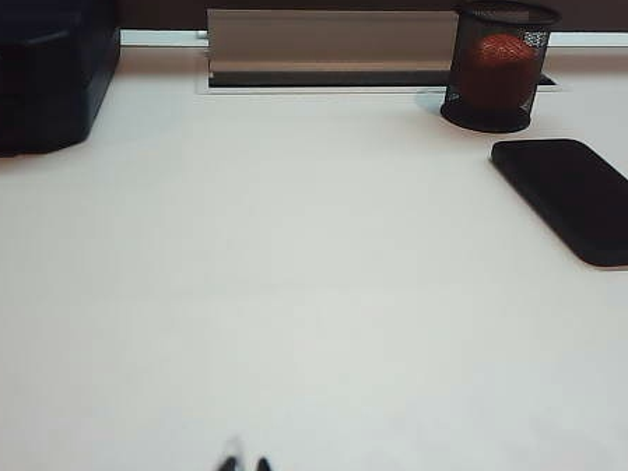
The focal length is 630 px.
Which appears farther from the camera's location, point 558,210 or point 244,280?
point 558,210

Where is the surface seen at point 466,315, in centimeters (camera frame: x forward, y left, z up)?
(35.6, -8.5, -4.4)

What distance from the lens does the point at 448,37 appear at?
0.73 m

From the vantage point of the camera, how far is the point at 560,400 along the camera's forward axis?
12.03 inches

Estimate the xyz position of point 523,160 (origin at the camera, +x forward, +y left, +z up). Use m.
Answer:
(0.501, -0.165, 0.059)

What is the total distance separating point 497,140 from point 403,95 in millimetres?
122

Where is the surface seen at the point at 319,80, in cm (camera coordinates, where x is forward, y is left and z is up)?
(67.1, -0.6, 16.5)

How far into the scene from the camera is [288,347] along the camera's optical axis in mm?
327

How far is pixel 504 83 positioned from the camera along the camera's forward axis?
554 millimetres

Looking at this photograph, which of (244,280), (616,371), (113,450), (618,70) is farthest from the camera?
(618,70)

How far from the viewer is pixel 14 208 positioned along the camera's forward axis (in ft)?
1.40

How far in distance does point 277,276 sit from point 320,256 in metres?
0.03

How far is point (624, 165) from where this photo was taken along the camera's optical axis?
525 millimetres

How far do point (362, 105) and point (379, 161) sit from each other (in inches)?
4.85

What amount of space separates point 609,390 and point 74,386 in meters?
0.26

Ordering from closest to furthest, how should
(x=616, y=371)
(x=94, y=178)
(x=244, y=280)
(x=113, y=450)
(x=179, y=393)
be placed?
(x=113, y=450)
(x=179, y=393)
(x=616, y=371)
(x=244, y=280)
(x=94, y=178)

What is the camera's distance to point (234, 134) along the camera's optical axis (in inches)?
21.49

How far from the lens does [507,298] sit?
1.212 feet

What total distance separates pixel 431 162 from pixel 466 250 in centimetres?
12.6

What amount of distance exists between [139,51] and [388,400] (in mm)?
565

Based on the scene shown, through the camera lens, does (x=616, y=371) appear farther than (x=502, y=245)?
No

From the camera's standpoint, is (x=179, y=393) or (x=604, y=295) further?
(x=604, y=295)

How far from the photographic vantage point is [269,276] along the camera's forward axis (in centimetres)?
37.8
